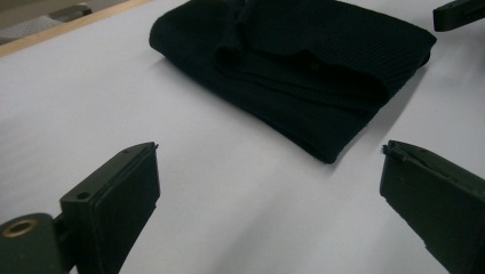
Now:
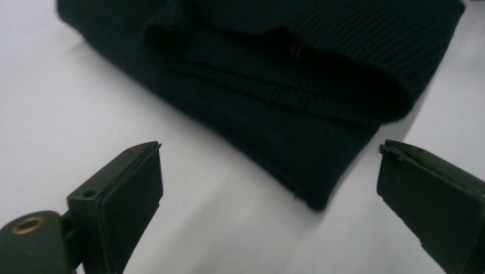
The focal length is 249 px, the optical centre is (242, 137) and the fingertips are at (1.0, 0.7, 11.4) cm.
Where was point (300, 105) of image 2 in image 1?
[318, 99]
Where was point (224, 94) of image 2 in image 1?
[266, 92]
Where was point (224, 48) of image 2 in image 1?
[266, 64]
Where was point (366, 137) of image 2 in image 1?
[364, 118]
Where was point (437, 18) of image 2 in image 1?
[409, 45]
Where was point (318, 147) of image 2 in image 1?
[331, 124]
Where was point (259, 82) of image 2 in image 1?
[290, 85]
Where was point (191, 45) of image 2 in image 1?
[243, 61]
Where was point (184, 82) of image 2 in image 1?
[239, 85]
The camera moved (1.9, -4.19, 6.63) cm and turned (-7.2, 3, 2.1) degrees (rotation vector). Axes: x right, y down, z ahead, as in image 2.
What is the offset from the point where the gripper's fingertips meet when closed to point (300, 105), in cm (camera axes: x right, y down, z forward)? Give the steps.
In image 1: (318, 99)
Lens distortion: small
Without the rotation = (318, 99) rotated by (7.2, -3, -2.1) degrees = (304, 64)
Shift in y = 64 − 105 = -41 px
Pixels from centre = 64 − 137 = -73 px
Depth = (focal length × move down − pixels from centre × move ahead) ÷ shift = (249 × (-4.19) − (-73) × 6.63) ÷ (-41) = (-1043.31 − (-483.99)) ÷ (-41) = -559.32 ÷ (-41) = 13.6 cm
Right of the camera = (x − centre x) × depth ÷ focal length = (300 − 242) × 13.6 ÷ 249 = 3.2 cm
Down from the camera = (y − centre y) × depth ÷ focal length = (105 − 137) × 13.6 ÷ 249 = -1.7 cm
Offset = (right, down, depth) − fingertips = (3.2, -1.7, 13.6) − (1.0, 0.7, 11.4) = (2.2, -2.4, 2.2) cm
Between the fingers? no
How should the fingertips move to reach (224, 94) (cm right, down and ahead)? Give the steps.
In image 1: (266, 92)
Lens distortion: small
Without the rotation = (266, 92) rotated by (7.2, -3, -2.1) degrees = (251, 58)
Shift in y = 58 − 94 = -36 px
Pixels from centre = 58 − 137 = -79 px
Depth = (focal length × move down − pixels from centre × move ahead) ÷ shift = (249 × (-4.19) − (-79) × 6.63) ÷ (-36) = (-1043.31 − (-523.77)) ÷ (-36) = -519.54 ÷ (-36) = 14.4 cm
Right of the camera = (x − centre x) × depth ÷ focal length = (224 − 242) × 14.4 ÷ 249 = -1.0 cm
Down from the camera = (y − centre y) × depth ÷ focal length = (94 − 137) × 14.4 ÷ 249 = -2.5 cm
Offset = (right, down, depth) − fingertips = (-1.0, -2.5, 14.4) − (1.0, 0.7, 11.4) = (-2.0, -3.2, 3.0) cm
Between the fingers? no
